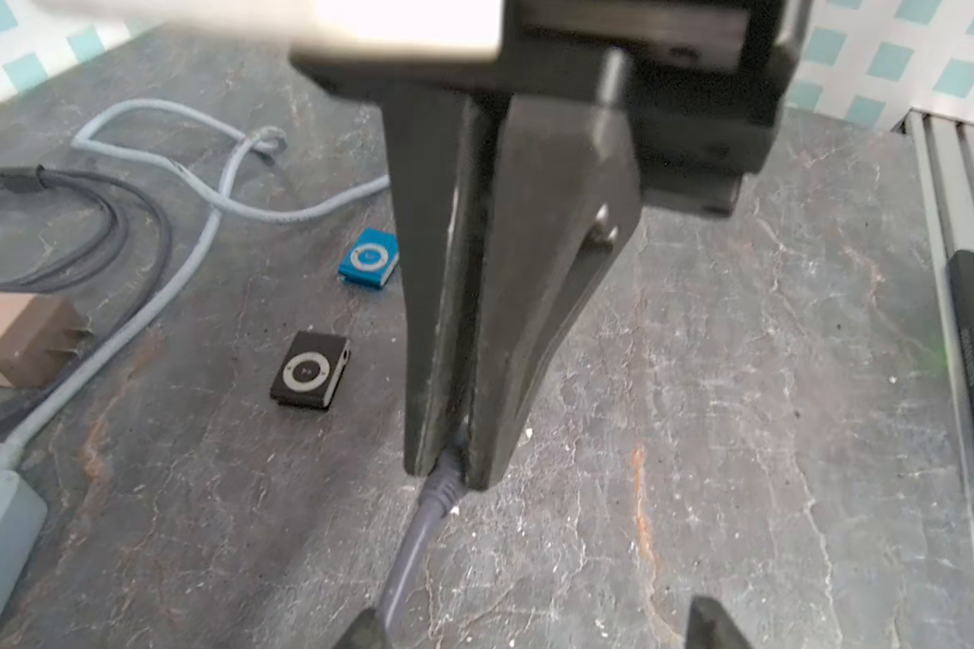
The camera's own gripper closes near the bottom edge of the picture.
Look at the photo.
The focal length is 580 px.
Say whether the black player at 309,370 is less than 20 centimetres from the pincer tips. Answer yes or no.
No.
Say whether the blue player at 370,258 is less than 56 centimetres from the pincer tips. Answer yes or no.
Yes.
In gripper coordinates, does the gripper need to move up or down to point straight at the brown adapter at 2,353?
Down.
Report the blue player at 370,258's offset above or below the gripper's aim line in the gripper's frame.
Down 4.3 centimetres.
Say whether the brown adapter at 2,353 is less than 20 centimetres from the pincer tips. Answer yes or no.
No.
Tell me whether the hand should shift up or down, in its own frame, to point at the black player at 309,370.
Down.
